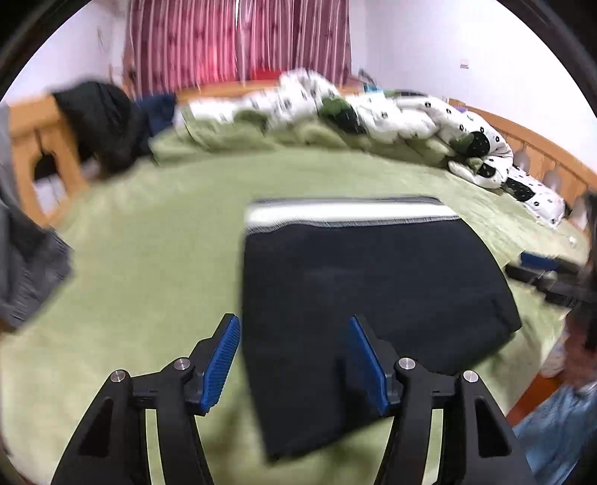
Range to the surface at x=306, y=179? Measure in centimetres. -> The depth is 53.4 centimetres.
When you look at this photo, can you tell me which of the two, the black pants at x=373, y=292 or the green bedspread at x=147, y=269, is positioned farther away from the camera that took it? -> I'd go with the green bedspread.
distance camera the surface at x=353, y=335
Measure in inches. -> 4.0 inches or so.
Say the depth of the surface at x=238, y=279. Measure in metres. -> The surface at x=238, y=279 sits about 0.269 metres away.
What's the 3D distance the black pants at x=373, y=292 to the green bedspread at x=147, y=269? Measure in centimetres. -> About 29.4 centimetres, straight-line.
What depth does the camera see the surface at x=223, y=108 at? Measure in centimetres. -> 73.9 centimetres from the camera.
